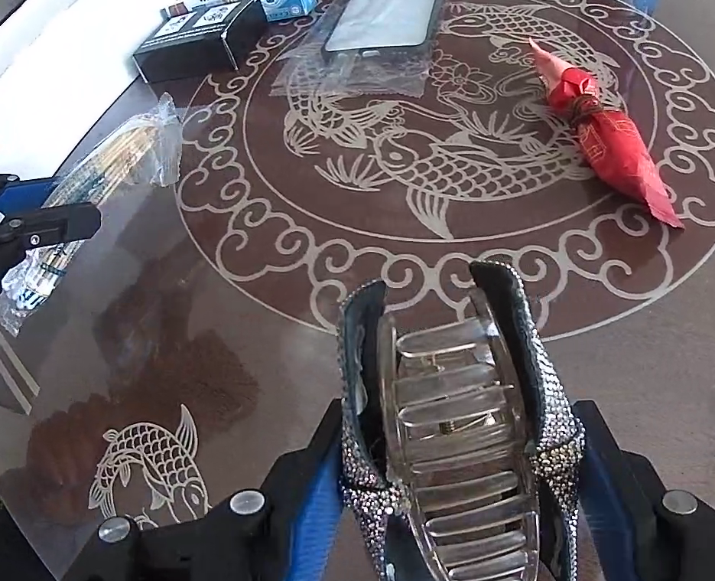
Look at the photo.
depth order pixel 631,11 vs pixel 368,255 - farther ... Pixel 631,11
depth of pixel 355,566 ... 5.9 inches
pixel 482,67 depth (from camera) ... 9.7 inches
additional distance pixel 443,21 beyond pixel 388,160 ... 2.0 inches
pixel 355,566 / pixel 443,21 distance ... 12.3 inches
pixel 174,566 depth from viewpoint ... 2.8 inches
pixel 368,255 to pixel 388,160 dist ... 2.2 inches
